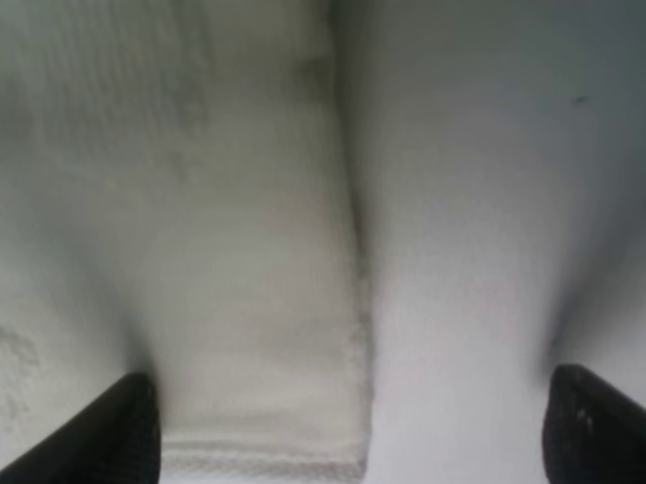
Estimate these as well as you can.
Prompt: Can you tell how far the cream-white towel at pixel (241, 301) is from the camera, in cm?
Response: 11.9

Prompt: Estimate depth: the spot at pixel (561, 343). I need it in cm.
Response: 12.0

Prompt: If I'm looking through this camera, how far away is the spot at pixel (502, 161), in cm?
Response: 10.4

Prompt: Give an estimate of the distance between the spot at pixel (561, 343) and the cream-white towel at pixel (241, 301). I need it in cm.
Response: 6.3

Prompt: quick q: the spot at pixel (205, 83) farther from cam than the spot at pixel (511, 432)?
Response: Nope

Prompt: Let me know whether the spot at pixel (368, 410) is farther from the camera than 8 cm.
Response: Yep

